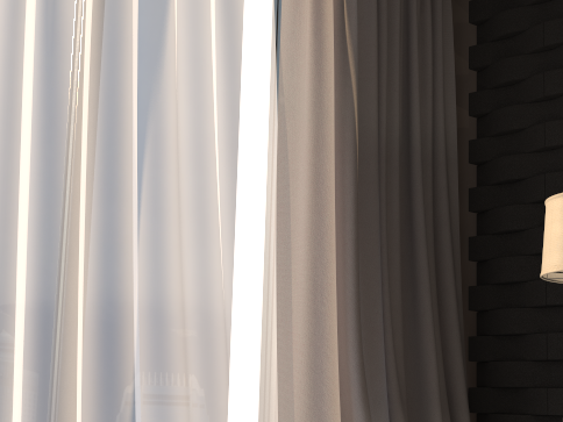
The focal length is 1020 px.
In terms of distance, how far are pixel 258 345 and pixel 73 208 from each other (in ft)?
2.75

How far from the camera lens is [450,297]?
13.0 feet

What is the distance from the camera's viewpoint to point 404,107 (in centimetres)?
407

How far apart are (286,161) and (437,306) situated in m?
0.94

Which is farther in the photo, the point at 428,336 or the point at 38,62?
the point at 428,336

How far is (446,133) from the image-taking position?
419cm

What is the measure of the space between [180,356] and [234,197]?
1.90 ft

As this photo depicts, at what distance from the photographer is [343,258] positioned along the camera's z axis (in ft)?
11.8

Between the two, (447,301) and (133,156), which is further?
(447,301)

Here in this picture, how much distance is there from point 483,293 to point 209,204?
4.17ft

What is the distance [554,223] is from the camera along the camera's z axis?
9.36 ft

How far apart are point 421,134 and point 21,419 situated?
1991 millimetres

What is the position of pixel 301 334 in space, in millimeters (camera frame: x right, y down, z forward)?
(71, 421, 3499)

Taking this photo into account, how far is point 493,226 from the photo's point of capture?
13.0 ft

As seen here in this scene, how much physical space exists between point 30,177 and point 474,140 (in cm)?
190

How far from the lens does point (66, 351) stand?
2820mm

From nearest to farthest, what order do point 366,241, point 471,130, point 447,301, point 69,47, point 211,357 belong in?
point 69,47 → point 211,357 → point 366,241 → point 447,301 → point 471,130

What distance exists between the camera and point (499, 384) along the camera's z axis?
382cm

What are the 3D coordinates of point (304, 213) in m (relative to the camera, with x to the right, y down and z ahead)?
(0.08, 0.01, 3.58)

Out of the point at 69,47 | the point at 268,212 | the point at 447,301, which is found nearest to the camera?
the point at 69,47

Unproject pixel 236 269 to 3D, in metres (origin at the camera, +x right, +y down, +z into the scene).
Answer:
(-0.14, 0.19, 3.39)

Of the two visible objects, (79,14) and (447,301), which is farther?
(447,301)

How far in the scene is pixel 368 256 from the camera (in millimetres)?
3713
